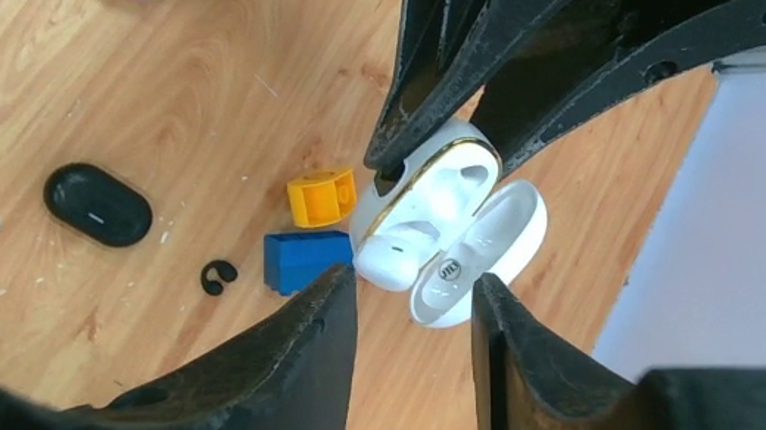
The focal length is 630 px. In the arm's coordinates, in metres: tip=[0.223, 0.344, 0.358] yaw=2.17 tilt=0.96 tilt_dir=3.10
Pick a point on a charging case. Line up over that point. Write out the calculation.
Charging case: pixel (441, 233)
Where the gripper would land: (103, 177)
Offset right in the image ~ 0.029 m
Offset up in the image ~ 0.005 m, after correcting for the viewing angle (in raw pixels, the point is below the landing spot)
Image right, in the arm's axes = (cos(yaw), sin(yaw)) = (cos(2.17), sin(2.17)) = (-0.564, 0.826)
Image up, in the arm's axes = (-sin(yaw), cos(yaw)) = (-0.826, -0.564)
Move = offset right * image right + offset up * image up = 0.029 * (-0.564, 0.826) + 0.005 * (-0.826, -0.564) = (-0.020, 0.021) m
New position = tip + move = (0.223, 0.344) + (-0.020, 0.021) = (0.203, 0.365) m
Distance to move = sqrt((-0.020)**2 + 0.021**2) = 0.029 m
Lined up already (within 0.02 m)? 0.029 >= 0.02, so no
